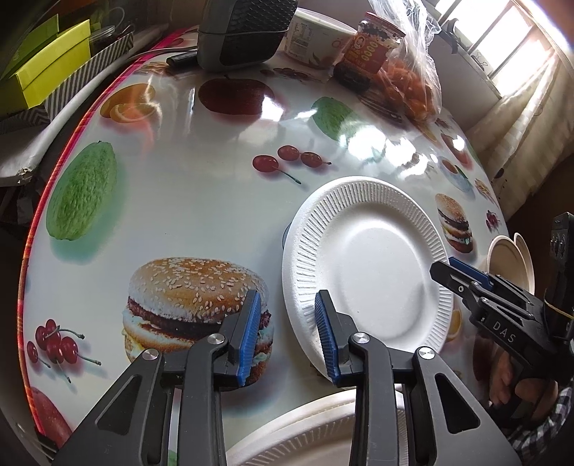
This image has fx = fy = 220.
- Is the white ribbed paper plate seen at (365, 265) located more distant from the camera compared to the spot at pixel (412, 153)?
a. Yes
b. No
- b
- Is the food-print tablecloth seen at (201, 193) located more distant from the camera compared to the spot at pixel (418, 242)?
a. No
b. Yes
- a
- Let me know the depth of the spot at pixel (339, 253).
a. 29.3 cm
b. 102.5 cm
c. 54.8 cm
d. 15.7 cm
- d
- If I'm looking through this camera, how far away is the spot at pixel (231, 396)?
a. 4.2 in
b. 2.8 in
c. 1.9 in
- a
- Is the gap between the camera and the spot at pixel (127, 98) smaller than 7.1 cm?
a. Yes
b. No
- b
